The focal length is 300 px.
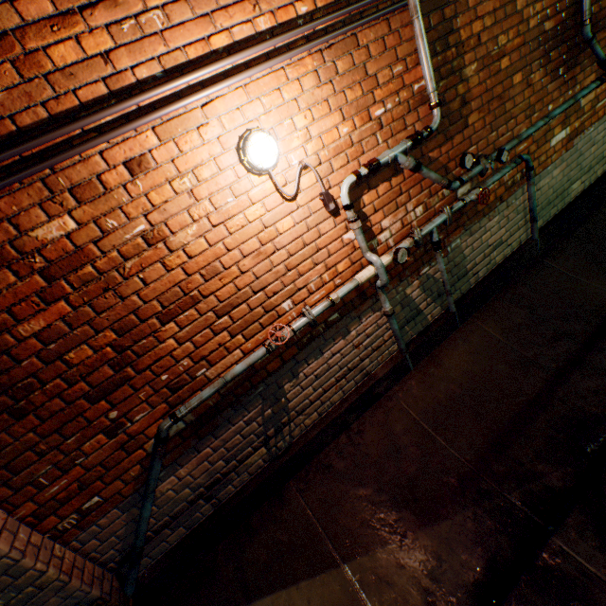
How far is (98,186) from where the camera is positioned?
5.47 ft

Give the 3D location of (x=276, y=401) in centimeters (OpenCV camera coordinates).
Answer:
(-23, 83, 257)

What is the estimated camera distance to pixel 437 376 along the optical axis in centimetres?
303

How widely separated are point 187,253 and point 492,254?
3.28 meters

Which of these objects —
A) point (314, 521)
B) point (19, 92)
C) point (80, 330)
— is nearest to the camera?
point (19, 92)

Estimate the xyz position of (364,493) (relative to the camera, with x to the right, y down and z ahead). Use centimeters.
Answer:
(52, 161, 256)

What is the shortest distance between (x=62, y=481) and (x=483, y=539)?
2867 millimetres

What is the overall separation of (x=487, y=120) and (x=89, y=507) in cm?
458

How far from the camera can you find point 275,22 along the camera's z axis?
73.3 inches

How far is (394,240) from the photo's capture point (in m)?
2.73

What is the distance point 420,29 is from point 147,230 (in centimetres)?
242

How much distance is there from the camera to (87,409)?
192cm

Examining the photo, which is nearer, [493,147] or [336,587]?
[336,587]

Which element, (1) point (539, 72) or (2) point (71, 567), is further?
(1) point (539, 72)

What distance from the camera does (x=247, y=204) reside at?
2.06 m

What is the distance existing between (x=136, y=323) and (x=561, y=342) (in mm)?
3775

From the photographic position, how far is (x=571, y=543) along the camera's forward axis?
6.61ft

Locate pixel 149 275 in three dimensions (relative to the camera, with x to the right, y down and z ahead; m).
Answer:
(-0.96, -0.17, 1.89)

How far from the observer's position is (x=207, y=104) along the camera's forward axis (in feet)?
5.93

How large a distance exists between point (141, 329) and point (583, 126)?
5266 mm

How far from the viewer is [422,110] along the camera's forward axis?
2523mm

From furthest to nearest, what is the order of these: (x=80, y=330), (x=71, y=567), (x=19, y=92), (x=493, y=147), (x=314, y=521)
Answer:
(x=493, y=147) → (x=314, y=521) → (x=71, y=567) → (x=80, y=330) → (x=19, y=92)

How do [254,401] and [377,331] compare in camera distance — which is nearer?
[254,401]
